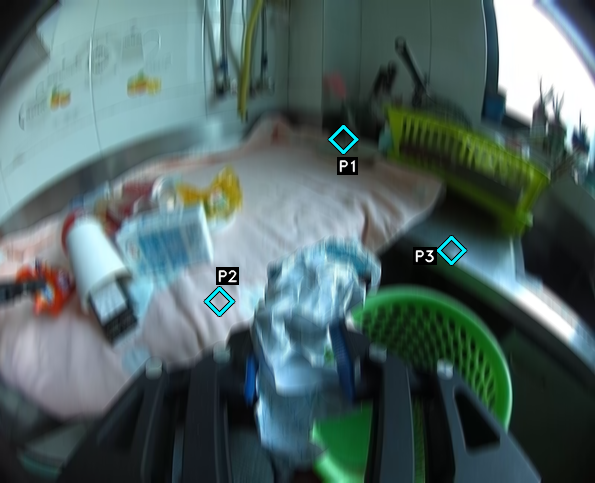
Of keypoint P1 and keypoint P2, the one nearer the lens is keypoint P2.
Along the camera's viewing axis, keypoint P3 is 301 mm out.
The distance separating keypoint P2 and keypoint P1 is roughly 628 mm.
